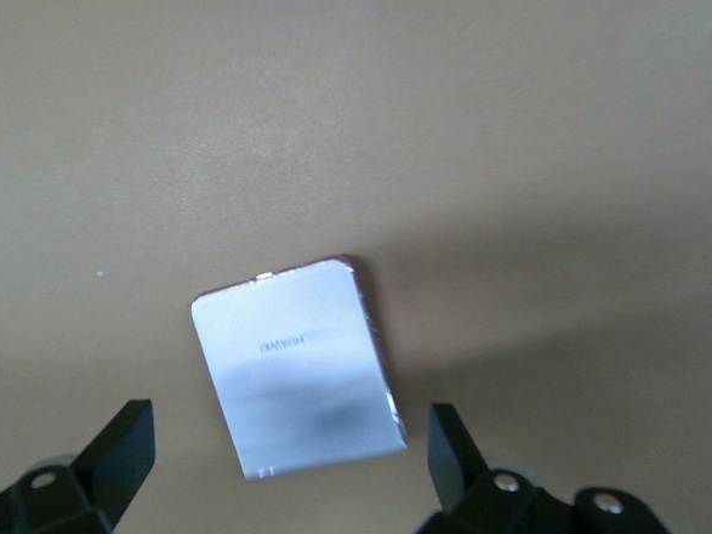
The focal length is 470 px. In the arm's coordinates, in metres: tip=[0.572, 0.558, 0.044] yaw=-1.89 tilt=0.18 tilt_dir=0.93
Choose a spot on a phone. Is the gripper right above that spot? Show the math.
Phone: at (297, 365)
Where the gripper would land: (313, 383)
Offset right in the image ≈ -0.007 m
Offset up in the image ≈ 0.007 m
Image right, in the arm's axes = (cos(yaw), sin(yaw)) = (cos(-1.89), sin(-1.89)) = (-0.314, -0.949)
Image up, in the arm's axes = (-sin(yaw), cos(yaw)) = (0.949, -0.314)
Move = offset right × image right + offset up × image up = -0.007 × (-0.314, -0.949) + 0.007 × (0.949, -0.314) = (0.009, 0.004) m
New position = tip + move = (0.572, 0.558) + (0.009, 0.004) = (0.581, 0.562) m
Distance to move = √(0.009² + 0.004²) = 0.010 m
Lined up (within 0.02 m)? 0.010 < 0.02, so yes
